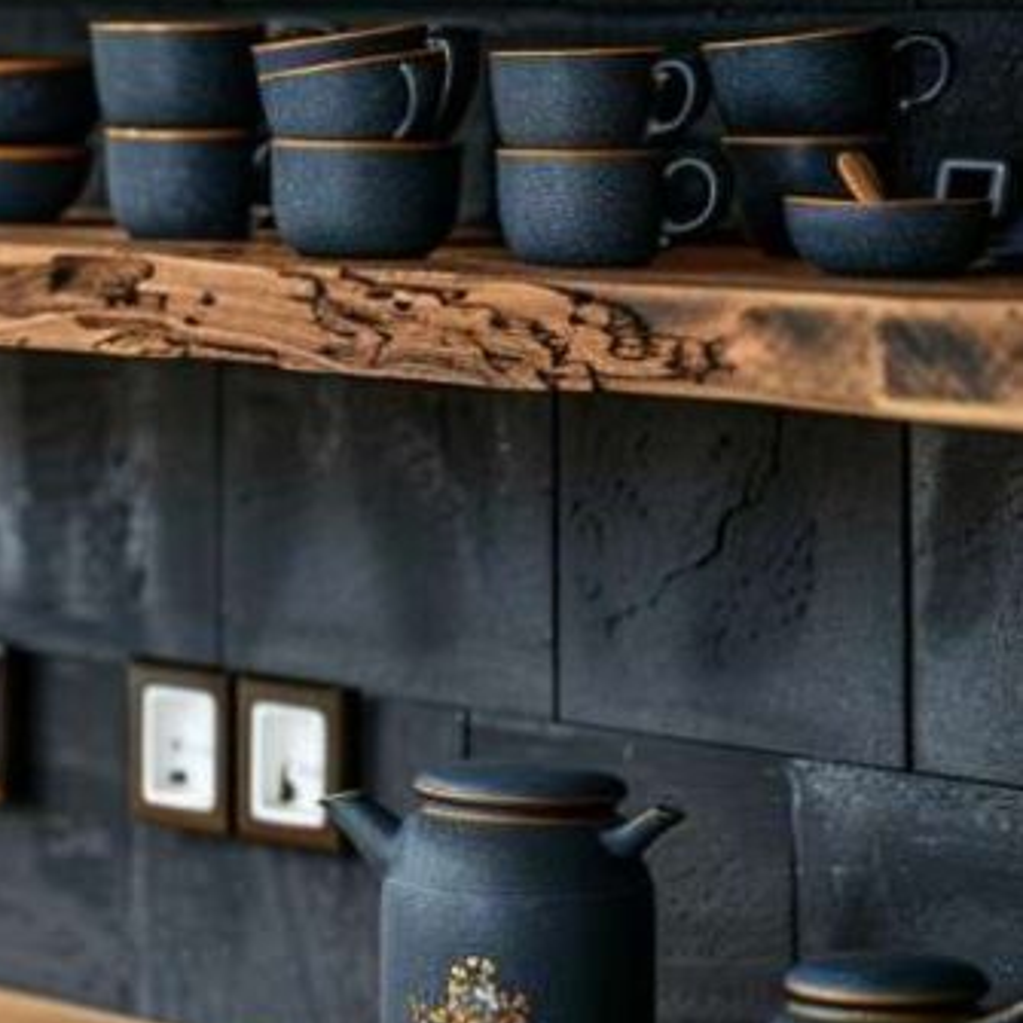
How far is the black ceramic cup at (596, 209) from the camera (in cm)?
224.8
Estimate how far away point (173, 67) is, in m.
2.45
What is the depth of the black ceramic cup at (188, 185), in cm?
244.9
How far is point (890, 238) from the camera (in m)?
2.13
